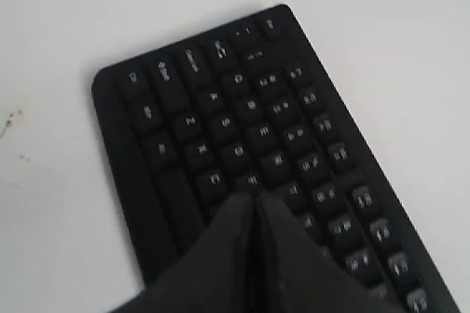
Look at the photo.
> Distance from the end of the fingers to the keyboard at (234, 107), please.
16.1 centimetres.
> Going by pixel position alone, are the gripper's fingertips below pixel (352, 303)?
No.
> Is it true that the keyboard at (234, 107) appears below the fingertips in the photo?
No.
